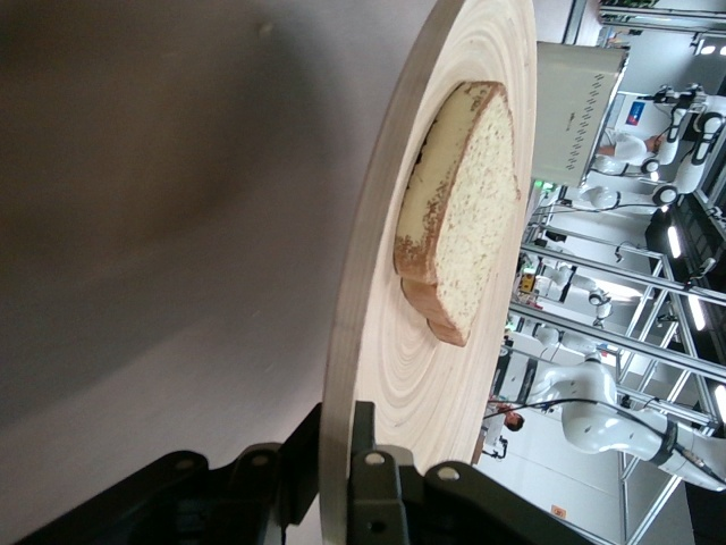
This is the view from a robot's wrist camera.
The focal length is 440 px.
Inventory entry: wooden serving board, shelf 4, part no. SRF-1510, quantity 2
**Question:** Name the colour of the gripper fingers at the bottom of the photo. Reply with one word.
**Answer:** Black

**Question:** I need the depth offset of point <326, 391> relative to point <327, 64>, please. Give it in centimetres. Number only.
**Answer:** -15

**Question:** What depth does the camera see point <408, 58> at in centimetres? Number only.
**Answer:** 12

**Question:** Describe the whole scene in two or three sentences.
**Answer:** A black gripper holds the edge of a round, pale wooden board with sliced bread on it, and the view is turned on its side. Behind it is a lab-like room with several white robot arms, metal frames and bright ceiling lights. A couple of people are partly visible in the background.

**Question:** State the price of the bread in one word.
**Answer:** Unknown

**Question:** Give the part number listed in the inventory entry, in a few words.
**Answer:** SRF-1510

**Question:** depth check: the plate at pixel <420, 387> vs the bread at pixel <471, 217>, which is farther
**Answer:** plate

